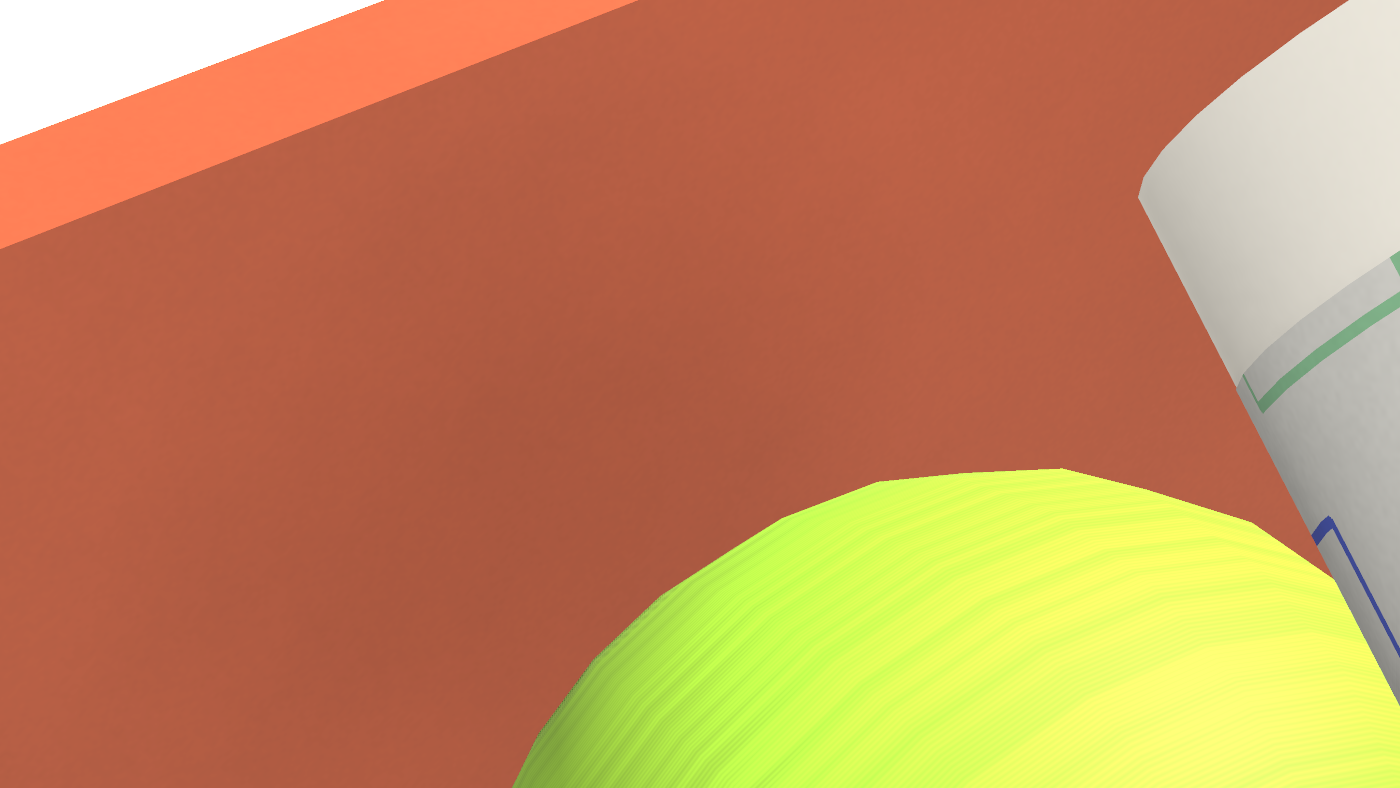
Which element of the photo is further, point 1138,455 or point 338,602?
point 1138,455

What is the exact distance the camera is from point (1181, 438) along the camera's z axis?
0.379 m

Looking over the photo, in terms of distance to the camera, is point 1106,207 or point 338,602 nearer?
point 338,602

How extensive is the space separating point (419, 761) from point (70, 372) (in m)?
0.066

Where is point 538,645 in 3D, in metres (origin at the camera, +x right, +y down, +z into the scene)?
(-0.014, 0.022, 0.333)

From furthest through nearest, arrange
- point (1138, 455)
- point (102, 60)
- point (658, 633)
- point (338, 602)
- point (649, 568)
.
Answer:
point (102, 60) > point (1138, 455) > point (649, 568) > point (338, 602) > point (658, 633)

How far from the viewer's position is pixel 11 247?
269 millimetres

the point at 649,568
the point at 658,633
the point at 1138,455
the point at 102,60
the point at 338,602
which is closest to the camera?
the point at 658,633

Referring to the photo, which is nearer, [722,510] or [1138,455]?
[722,510]

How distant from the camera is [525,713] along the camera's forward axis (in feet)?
1.106

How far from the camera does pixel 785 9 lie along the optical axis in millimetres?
306

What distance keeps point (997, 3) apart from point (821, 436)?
4.5 centimetres

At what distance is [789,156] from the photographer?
31.6cm

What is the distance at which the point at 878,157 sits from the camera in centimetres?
32.4

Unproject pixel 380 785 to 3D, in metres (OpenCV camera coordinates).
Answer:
(-0.028, 0.035, 0.330)

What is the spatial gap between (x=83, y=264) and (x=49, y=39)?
40.0cm

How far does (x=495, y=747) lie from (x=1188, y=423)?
0.084 metres

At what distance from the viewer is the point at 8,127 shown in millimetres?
645

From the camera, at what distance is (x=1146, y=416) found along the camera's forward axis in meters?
0.372

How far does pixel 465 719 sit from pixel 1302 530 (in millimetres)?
113

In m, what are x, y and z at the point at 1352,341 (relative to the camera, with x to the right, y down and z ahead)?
(0.041, -0.003, 0.236)

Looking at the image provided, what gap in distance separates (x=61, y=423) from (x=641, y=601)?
73 mm

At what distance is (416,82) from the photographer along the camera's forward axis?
28.5cm
